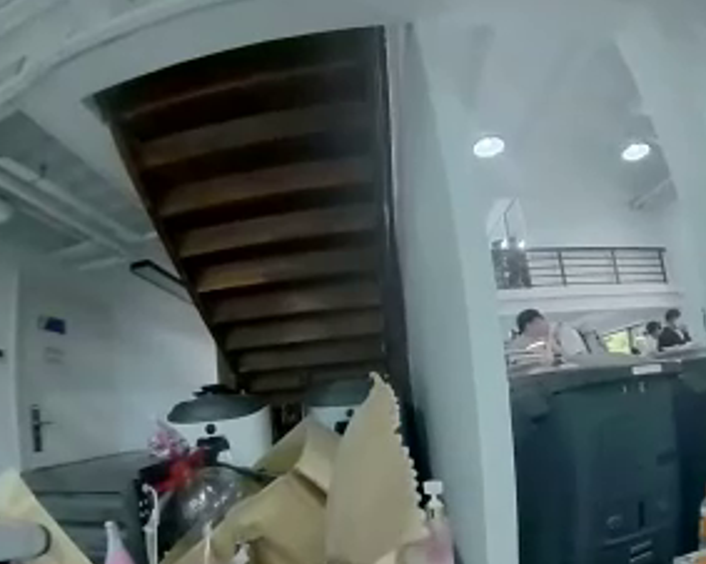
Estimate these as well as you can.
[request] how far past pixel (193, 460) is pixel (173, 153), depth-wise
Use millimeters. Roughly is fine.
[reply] About 802 mm.
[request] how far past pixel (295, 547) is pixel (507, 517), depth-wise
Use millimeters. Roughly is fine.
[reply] About 167 mm.
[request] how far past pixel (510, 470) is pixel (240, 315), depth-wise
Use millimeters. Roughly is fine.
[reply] About 1608 mm.
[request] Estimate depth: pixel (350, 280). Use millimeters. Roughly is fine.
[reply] About 2526 mm.
